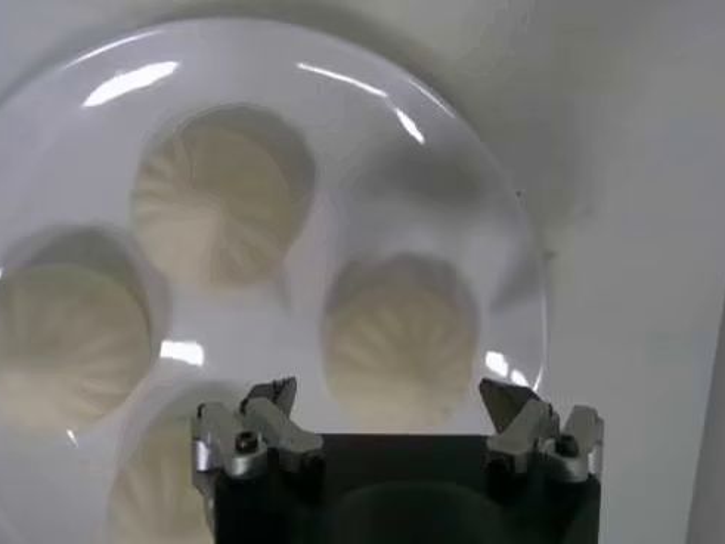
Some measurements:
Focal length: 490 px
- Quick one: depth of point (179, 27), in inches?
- 9.0 inches.
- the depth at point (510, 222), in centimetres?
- 26.3 centimetres.
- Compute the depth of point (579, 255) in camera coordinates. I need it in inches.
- 11.3 inches.
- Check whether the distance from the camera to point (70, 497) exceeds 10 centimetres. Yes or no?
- Yes.
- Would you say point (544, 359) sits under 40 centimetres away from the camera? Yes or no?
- Yes.
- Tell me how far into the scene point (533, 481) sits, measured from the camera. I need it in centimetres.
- 14.5 centimetres.
